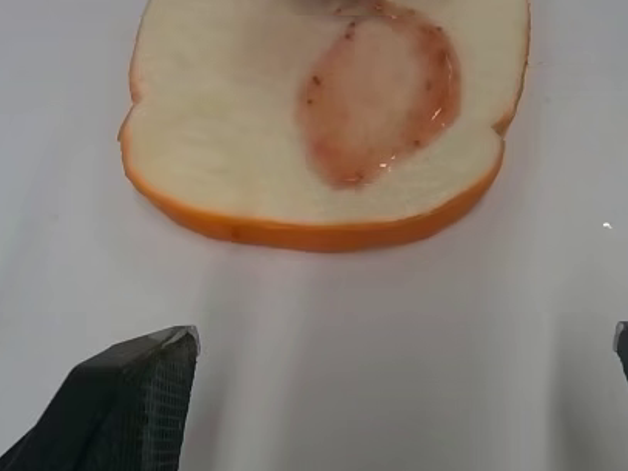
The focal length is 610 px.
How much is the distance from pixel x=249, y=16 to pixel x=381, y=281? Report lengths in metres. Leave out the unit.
0.08
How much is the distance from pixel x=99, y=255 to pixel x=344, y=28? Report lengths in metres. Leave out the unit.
0.09
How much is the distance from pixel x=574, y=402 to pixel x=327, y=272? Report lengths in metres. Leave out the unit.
0.06
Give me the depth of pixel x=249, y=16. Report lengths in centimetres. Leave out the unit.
17
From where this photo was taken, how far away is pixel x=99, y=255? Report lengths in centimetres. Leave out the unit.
16
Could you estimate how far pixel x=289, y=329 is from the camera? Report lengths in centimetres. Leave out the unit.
14
